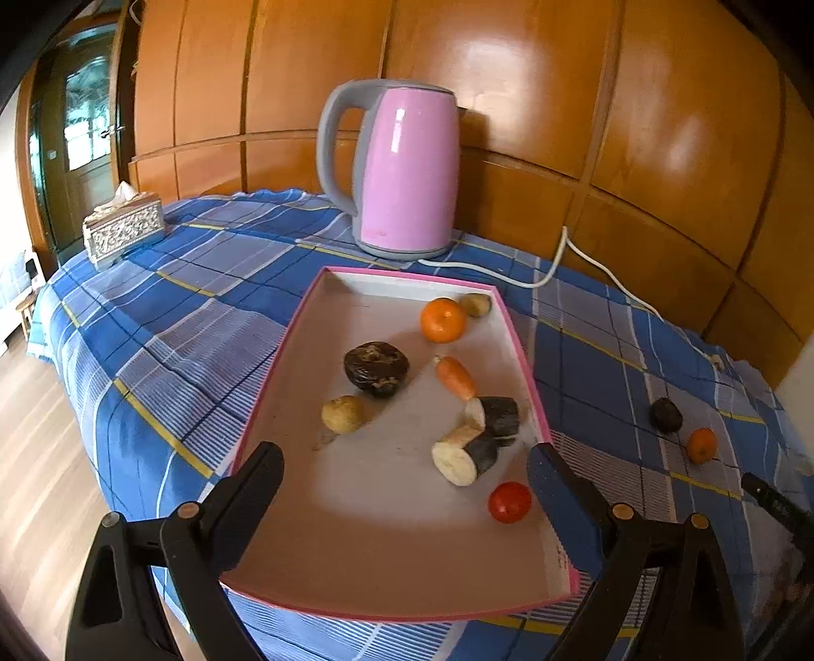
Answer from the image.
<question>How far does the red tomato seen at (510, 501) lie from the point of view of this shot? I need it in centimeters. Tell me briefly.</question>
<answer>I'd say 15.6cm.</answer>
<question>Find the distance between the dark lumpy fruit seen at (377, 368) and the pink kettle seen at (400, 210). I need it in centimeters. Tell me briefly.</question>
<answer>I'd say 24.1cm.</answer>
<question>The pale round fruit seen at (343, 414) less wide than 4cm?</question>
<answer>yes</answer>
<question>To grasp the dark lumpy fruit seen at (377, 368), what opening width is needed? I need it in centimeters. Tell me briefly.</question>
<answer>Close to 4.6cm.</answer>
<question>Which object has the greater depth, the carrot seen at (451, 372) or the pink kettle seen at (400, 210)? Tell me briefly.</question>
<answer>The pink kettle is deeper.</answer>
